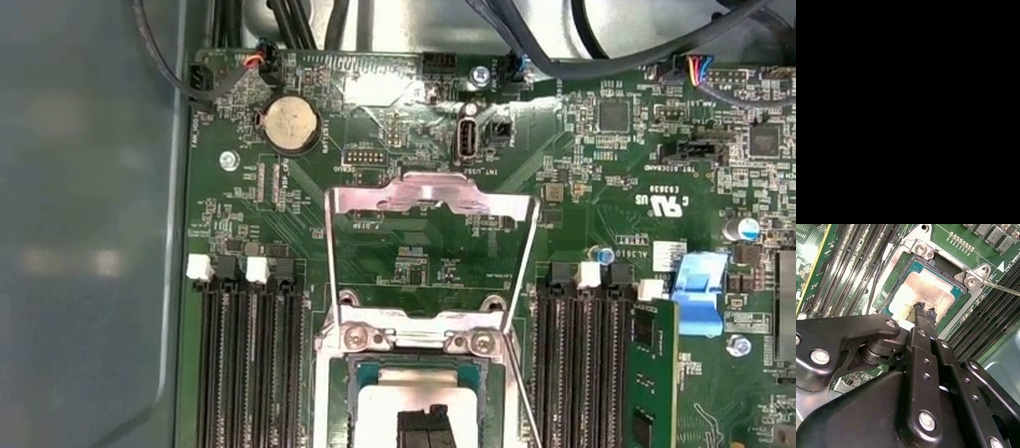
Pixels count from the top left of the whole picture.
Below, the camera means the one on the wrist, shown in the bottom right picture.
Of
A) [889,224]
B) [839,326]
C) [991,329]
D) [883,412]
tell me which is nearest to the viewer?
[883,412]

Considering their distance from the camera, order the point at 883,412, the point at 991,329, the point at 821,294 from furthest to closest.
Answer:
1. the point at 991,329
2. the point at 821,294
3. the point at 883,412

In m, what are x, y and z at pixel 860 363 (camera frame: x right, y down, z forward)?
(-0.024, 0.014, 0.107)

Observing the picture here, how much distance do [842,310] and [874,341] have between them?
8.4 centimetres

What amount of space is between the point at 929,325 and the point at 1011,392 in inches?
3.54

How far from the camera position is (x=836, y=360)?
0.07 m

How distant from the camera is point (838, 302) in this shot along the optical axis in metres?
0.17

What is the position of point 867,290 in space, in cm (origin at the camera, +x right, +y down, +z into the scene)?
(-3.3, -3.6, 16.8)

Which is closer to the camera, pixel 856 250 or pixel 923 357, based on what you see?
pixel 923 357

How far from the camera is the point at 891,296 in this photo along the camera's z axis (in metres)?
0.17

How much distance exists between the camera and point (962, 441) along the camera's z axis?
0.07 metres

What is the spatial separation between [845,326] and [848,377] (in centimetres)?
13.3

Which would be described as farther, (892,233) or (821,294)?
(821,294)

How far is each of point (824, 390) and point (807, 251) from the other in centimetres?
12.5

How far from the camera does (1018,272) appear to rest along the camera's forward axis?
0.521 feet

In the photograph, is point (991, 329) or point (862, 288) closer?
point (862, 288)

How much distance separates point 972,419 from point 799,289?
6.36 inches

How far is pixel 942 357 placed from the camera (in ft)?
0.37

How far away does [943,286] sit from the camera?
16.1 centimetres

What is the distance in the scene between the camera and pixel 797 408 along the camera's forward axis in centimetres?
6.1

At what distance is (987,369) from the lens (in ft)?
0.67

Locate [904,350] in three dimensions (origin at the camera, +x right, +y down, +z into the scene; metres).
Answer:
(-0.002, 0.007, 0.113)
